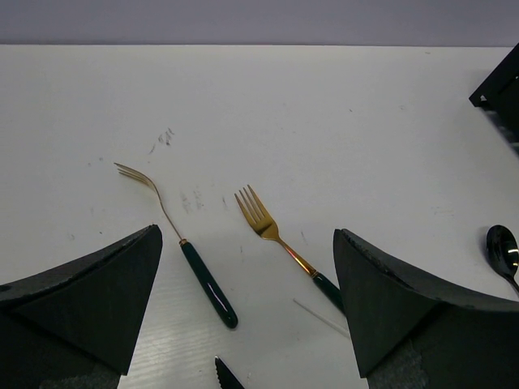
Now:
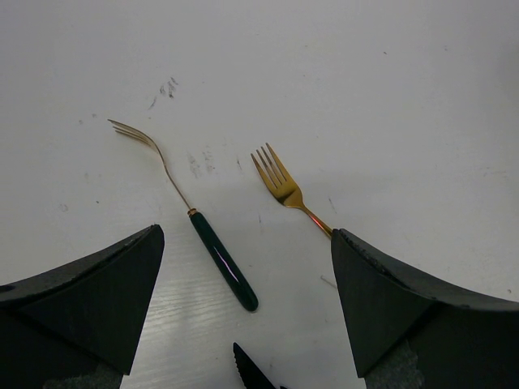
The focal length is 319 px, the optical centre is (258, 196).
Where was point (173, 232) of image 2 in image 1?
[166, 259]
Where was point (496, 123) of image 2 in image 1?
[444, 170]
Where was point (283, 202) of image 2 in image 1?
[261, 234]
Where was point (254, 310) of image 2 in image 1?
[234, 328]
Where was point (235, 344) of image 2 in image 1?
[217, 358]
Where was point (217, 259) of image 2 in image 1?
[203, 283]
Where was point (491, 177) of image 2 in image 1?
[441, 215]
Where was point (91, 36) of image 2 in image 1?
[101, 92]
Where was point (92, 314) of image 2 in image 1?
on the gripper
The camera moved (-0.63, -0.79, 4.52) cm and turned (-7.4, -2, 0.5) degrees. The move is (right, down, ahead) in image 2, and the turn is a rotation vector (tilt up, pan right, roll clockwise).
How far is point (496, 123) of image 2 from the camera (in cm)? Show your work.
In image 1: (444, 170)
Lens distortion: small
Without the rotation = (444, 170) rotated by (7.4, 2, -0.5) degrees = (463, 125)
Disparity in x = 463 − 496 = -33 px
Pixels from centre = 463 − 258 = 205 px
Depth = (focal length × move right − pixels from centre × move ahead) / disparity = (319 × (-0.63) − 205 × 4.52) / (-33) = (-200.97 − 926.6) / (-33) = -1127.57 / (-33) = 34.2 cm
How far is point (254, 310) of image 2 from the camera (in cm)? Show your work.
In image 1: (234, 328)
Lens distortion: small
Without the rotation = (234, 328) rotated by (7.4, 2, -0.5) degrees = (247, 282)
Disparity in y = 282 − 310 = -28 px
Pixels from centre = 282 − 196 = 86 px
Depth = (focal length × move down − pixels from centre × move ahead) / disparity = (319 × (-0.79) − 86 × 4.52) / (-28) = (-252.01 − 388.72) / (-28) = -640.73 / (-28) = 22.9 cm
